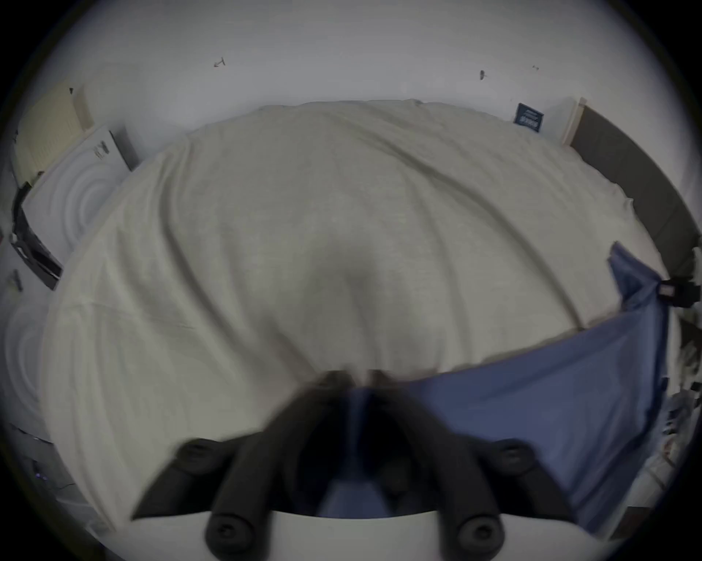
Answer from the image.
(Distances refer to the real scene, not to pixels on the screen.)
What is the direct line distance between the spot at pixel (474, 131) and the spot at pixel (235, 188)? 20.0 in.
What's the range from the camera to the spot at pixel (388, 254)? 6.2 in.
the spot at pixel (474, 131) further from lens than the spot at pixel (449, 204) Yes.
How far away from the viewer does the spot at pixel (272, 154) sit? 10.2 in.
How far into the scene is the spot at pixel (407, 287), counting from the camera? 5.6 in.
depth of the spot at pixel (486, 160) 10.1 in.
dist the spot at pixel (449, 204) to the spot at pixel (407, 287)? 4.4 in.
What's the distance between the spot at pixel (272, 154) and the spot at pixel (388, 254)? 9.7 in.
